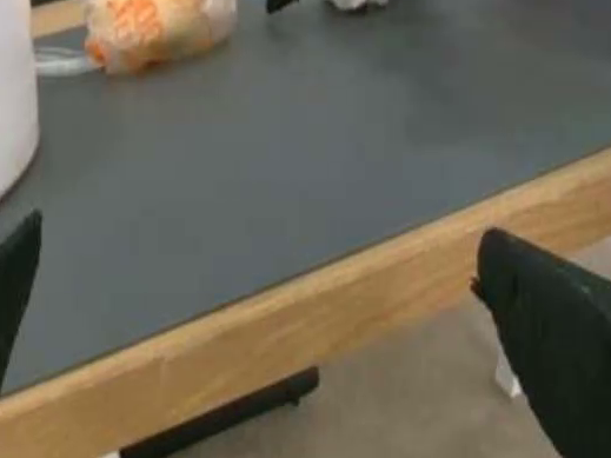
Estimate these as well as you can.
(1) I want to know how far the point at (221, 210) is from the camera.
1. 31.5 centimetres
2. 21.8 centimetres
Solution: 2
(2) what depth is the point at (171, 114) at
1. 18.0 centimetres
2. 29.5 centimetres
3. 11.0 centimetres
4. 48.4 centimetres
Solution: 2
(3) How much distance separates the camera from the point at (247, 313)?
1. 26.3 centimetres
2. 17.5 centimetres
3. 39.6 centimetres
4. 59.5 centimetres
Solution: 2
